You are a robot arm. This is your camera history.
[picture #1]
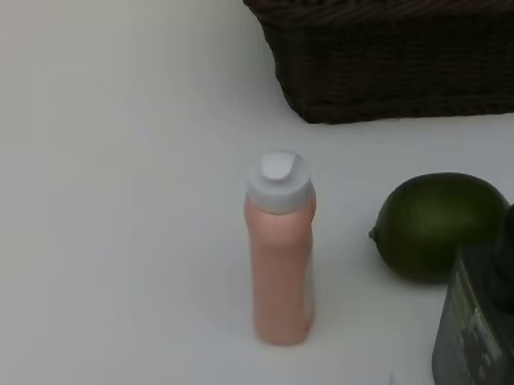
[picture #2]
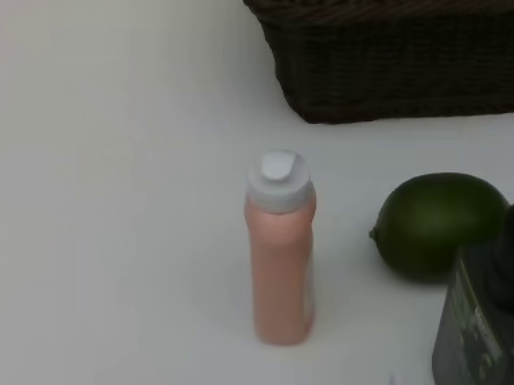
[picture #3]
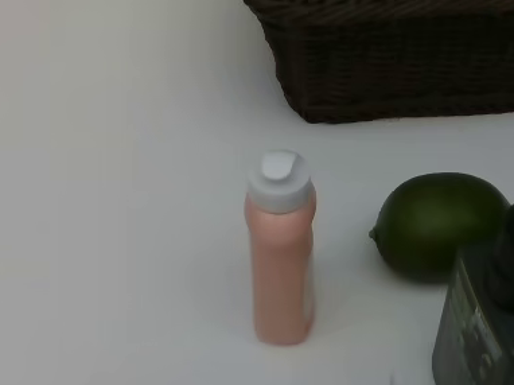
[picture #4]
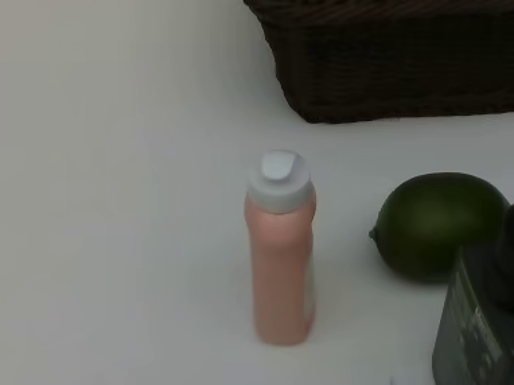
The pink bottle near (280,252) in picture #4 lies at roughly thirty-seven centimetres from the camera.
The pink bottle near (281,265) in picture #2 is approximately three centimetres in width.
